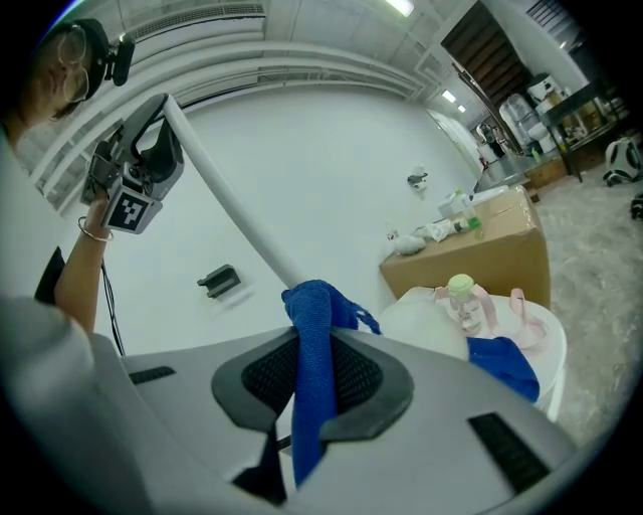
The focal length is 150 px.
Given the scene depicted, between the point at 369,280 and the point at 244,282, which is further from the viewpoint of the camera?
the point at 369,280

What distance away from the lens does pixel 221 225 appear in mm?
750

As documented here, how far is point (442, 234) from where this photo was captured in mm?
638

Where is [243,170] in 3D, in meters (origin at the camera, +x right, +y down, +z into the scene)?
(-0.478, -0.535, 0.848)

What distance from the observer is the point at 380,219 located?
1037 mm

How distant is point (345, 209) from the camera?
0.971 metres

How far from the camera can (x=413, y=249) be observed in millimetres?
736

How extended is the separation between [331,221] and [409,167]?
1.184 meters

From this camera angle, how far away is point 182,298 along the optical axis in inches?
24.35

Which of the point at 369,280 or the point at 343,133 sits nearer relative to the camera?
the point at 369,280

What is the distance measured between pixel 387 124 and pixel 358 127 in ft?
1.910

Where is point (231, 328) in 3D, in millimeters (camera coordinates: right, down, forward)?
(-438, 378, 663)

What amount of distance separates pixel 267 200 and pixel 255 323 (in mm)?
685

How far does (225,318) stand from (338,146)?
1.438m

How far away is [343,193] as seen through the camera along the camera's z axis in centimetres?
99.6

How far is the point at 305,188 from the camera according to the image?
92.9 centimetres

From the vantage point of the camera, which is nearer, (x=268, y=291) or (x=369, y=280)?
(x=268, y=291)

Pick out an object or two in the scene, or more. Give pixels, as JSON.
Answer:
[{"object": "blue cloth", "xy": [309, 391]}, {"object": "pale green cap", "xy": [461, 292]}]
